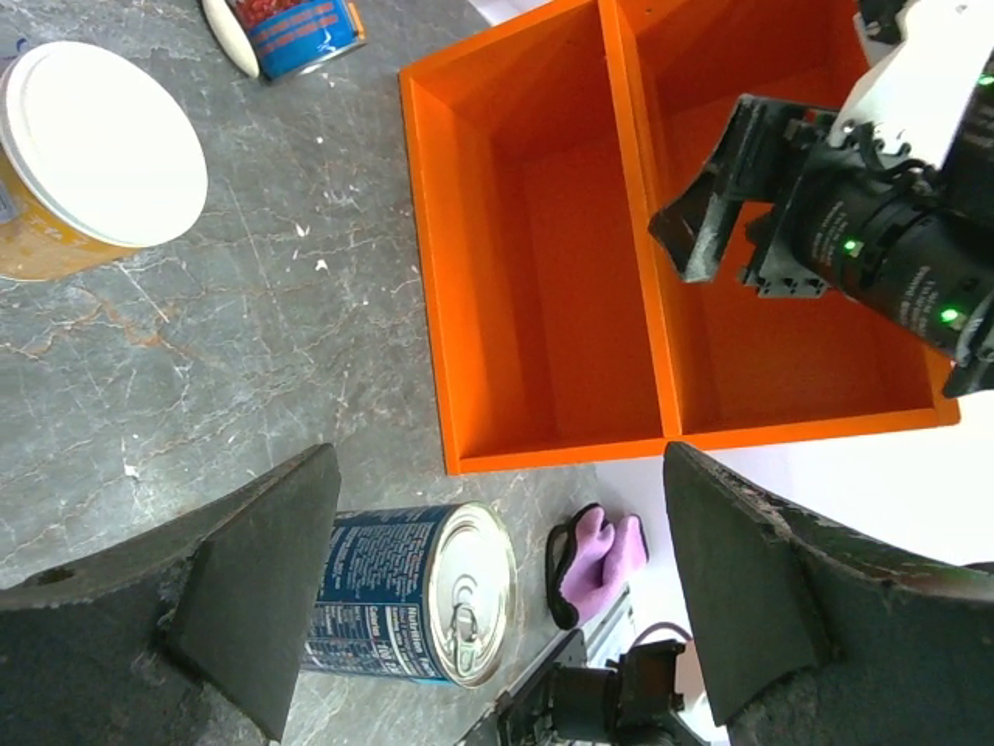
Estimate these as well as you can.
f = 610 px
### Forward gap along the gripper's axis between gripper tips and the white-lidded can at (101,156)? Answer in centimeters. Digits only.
10.0

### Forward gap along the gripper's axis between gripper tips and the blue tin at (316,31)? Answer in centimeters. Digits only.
28.4

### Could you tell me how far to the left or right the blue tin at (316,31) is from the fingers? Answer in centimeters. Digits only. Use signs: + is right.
-10.3

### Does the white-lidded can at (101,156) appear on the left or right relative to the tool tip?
left

